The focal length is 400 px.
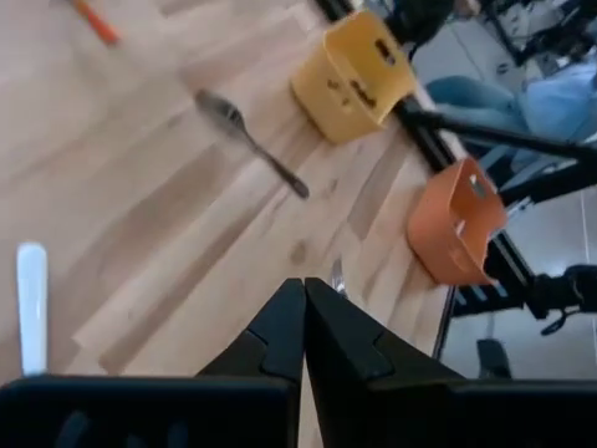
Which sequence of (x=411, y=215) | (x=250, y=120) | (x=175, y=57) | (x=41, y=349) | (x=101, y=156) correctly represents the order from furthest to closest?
1. (x=411, y=215)
2. (x=250, y=120)
3. (x=175, y=57)
4. (x=101, y=156)
5. (x=41, y=349)

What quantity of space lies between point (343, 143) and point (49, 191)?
40.2 centimetres

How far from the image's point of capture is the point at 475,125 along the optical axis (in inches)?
27.73

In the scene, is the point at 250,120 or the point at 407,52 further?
the point at 407,52

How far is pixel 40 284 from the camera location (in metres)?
0.26

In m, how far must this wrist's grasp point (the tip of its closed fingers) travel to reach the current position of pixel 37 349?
0.23

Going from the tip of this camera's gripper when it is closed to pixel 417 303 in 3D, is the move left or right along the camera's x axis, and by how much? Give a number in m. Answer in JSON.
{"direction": "right", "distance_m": 0.165}

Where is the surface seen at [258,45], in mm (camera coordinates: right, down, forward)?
(-54, -234, 527)

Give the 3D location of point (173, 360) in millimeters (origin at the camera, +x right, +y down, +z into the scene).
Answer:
(-100, 109, 313)

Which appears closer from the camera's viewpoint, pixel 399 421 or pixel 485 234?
pixel 399 421

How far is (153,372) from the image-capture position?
299 mm

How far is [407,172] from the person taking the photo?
696 millimetres

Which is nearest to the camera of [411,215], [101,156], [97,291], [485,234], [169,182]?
[97,291]

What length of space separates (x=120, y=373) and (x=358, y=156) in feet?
1.45

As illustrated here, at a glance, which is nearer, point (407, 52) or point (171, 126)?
point (171, 126)

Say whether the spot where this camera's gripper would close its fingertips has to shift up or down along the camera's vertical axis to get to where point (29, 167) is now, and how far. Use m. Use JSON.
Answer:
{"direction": "up", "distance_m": 0.062}

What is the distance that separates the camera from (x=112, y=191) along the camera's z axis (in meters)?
0.32

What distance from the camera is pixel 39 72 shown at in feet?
1.02

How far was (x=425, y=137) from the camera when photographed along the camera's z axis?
748 mm

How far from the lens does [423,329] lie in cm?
57.0

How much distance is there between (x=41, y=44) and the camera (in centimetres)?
32.2

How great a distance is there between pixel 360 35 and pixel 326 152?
21.3 cm

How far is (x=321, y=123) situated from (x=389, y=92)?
0.17 meters

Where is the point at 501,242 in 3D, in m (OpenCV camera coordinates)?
(0.400, 0.036, 0.823)

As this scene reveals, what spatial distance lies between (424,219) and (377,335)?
1.827ft

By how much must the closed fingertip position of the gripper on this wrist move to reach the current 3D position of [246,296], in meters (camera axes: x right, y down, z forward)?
(-0.052, 0.049, 0.272)

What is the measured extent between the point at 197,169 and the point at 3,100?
16.6cm
